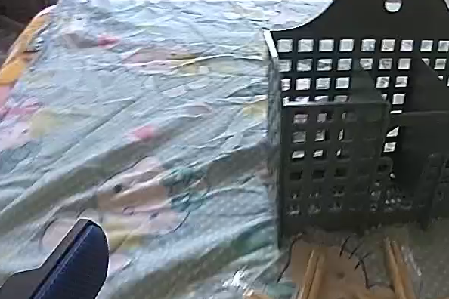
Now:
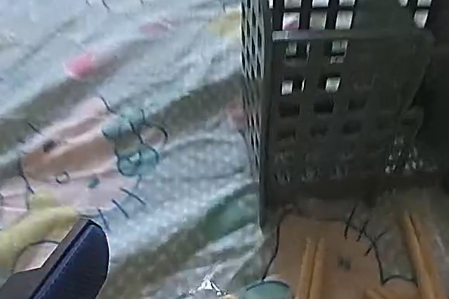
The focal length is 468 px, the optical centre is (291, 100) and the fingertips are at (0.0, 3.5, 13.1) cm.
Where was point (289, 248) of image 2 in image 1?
[298, 261]
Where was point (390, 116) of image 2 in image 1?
[368, 163]
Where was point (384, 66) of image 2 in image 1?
[360, 125]
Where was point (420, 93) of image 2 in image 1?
[390, 146]
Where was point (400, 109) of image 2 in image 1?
[374, 157]
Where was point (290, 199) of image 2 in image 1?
[300, 229]
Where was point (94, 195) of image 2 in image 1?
[153, 223]
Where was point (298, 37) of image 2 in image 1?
[301, 106]
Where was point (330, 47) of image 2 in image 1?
[324, 112]
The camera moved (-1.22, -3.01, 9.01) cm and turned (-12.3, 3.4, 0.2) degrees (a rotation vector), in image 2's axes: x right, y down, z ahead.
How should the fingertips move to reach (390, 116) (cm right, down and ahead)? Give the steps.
Same point in image 1: (368, 163)
Lens distortion: small
Corrected for the turn = (368, 163) rotated by (12.3, -3.4, -0.2) degrees = (339, 62)
Shift in y = 62 - 116 = -54 px
Pixels from centre = 62 - 100 = -38 px
Depth = (focal length × move down - pixels from centre × move ahead) / shift = (468 × (-3.01) - (-38) × 9.01) / (-54) = (-1408.68 - (-342.38)) / (-54) = -1066.3 / (-54) = 19.7 cm
Right of the camera = (x - centre x) × depth / focal length = (390 - 291) × 19.7 / 468 = 4.2 cm
Down from the camera = (y - centre y) × depth / focal length = (116 - 100) × 19.7 / 468 = 0.7 cm
Offset = (right, down, depth) - fingertips = (4.2, 0.7, 19.7) - (0.0, 3.5, 13.1) = (4.2, -2.8, 6.6) cm
Between the fingers? no
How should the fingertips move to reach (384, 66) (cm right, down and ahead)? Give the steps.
Same point in image 1: (360, 125)
Lens distortion: small
Corrected for the turn = (360, 125) rotated by (12.3, -3.4, -0.2) degrees = (332, 24)
Shift in x = 332 - 384 = -52 px
Pixels from centre = 332 - 291 = 41 px
Depth = (focal length × move right - pixels from centre × move ahead) / shift = (468 × (-1.22) - 41 × 9.01) / (-52) = (-570.96 - 369.41) / (-52) = -940.37 / (-52) = 18.1 cm
Right of the camera = (x - centre x) × depth / focal length = (384 - 291) × 18.1 / 468 = 3.6 cm
Down from the camera = (y - centre y) × depth / focal length = (66 - 100) × 18.1 / 468 = -1.3 cm
Offset = (right, down, depth) - fingertips = (3.6, -1.3, 18.1) - (0.0, 3.5, 13.1) = (3.6, -4.8, 5.0) cm
Between the fingers? no
